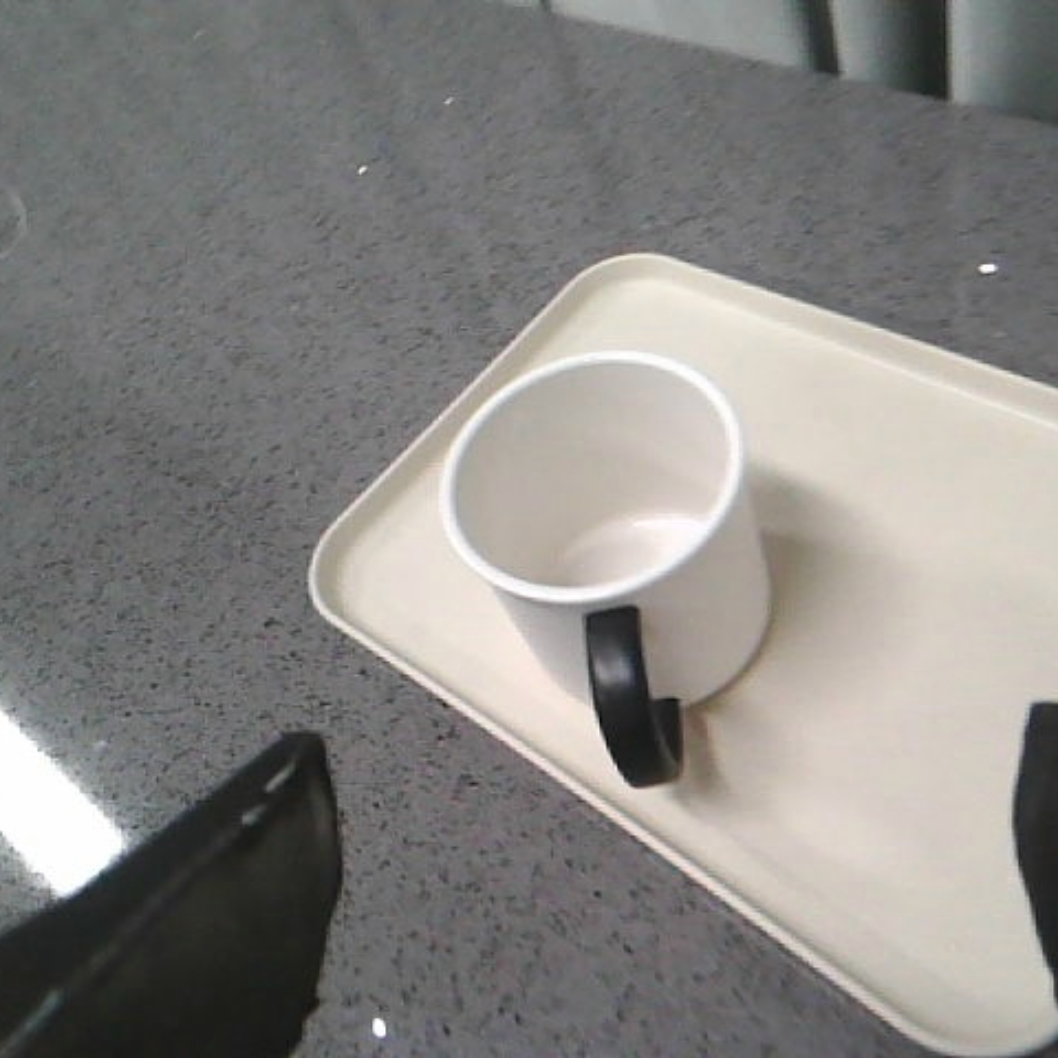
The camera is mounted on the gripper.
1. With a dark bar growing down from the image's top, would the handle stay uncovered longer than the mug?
Yes
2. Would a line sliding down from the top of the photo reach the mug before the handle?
Yes
